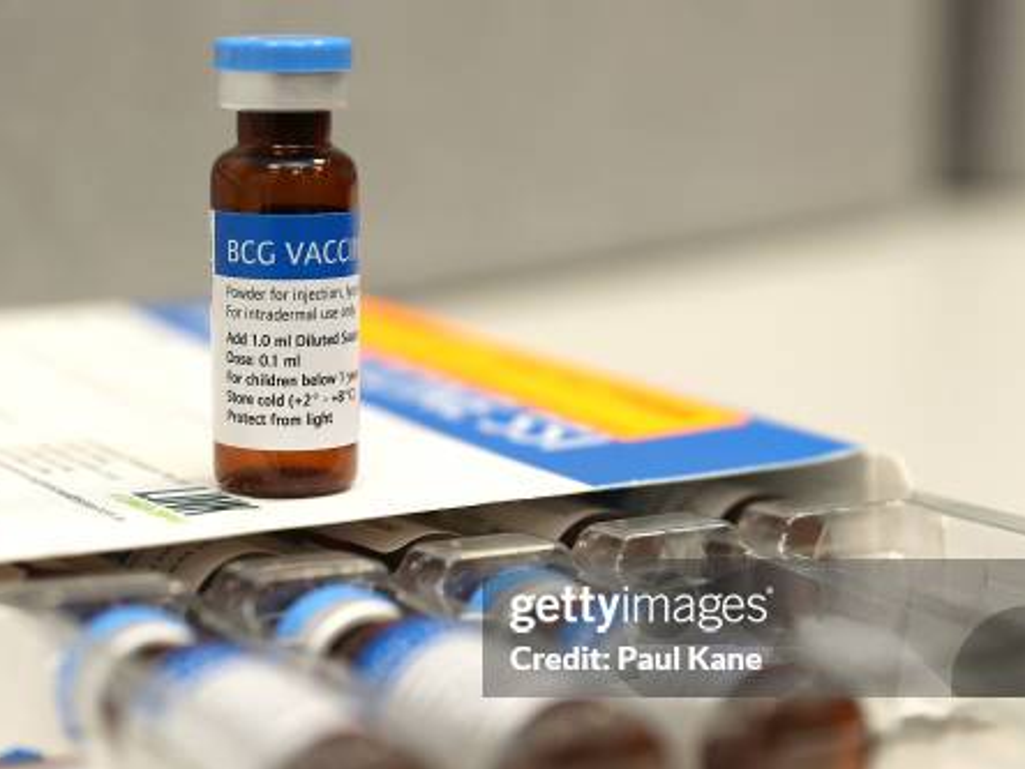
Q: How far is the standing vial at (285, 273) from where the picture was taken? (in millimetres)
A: 315 mm.
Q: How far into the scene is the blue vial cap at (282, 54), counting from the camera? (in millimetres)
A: 305 mm.
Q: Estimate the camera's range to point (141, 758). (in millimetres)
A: 276 mm.
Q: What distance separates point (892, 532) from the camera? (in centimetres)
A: 34 cm.
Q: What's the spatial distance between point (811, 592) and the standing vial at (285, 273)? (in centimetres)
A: 6 cm.
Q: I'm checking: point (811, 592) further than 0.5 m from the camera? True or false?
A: False.
